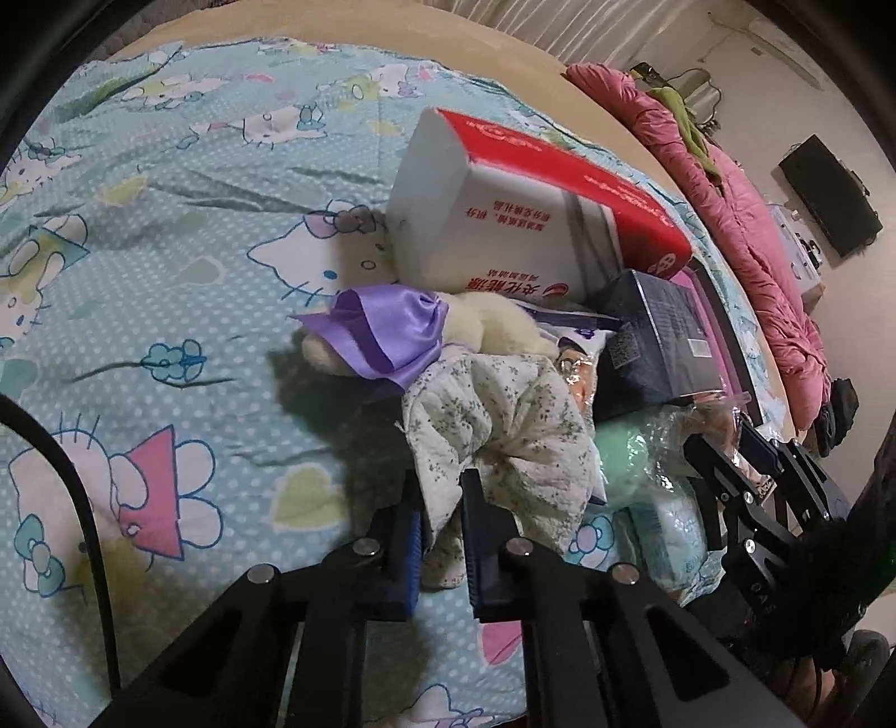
> Is the 2 cm finger gap wide enough to fit the purple satin bow?
nope
> The location of the floral scrunchie seen at (504, 442): how do I move the purple satin bow seen at (386, 330) there, using the camera's left/right, up/down and forward/back?
right 4.0 cm, then down 3.7 cm, then forward 1.5 cm
